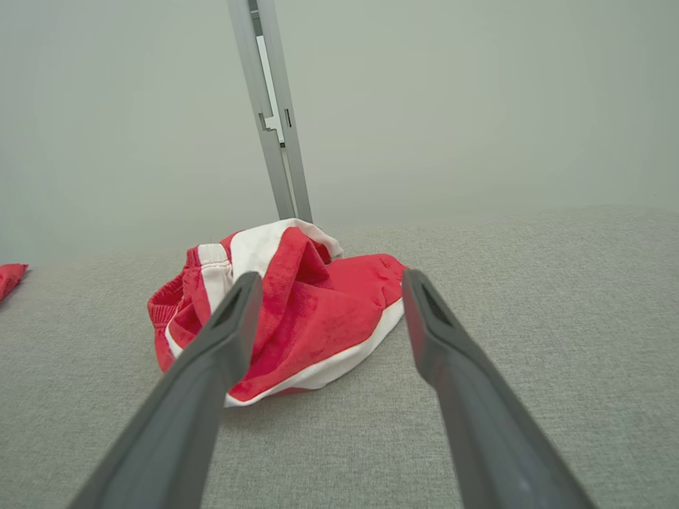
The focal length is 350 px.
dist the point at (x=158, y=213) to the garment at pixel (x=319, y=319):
74.6cm
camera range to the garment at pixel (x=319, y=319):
23.7cm
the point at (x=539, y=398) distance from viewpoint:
22.4cm
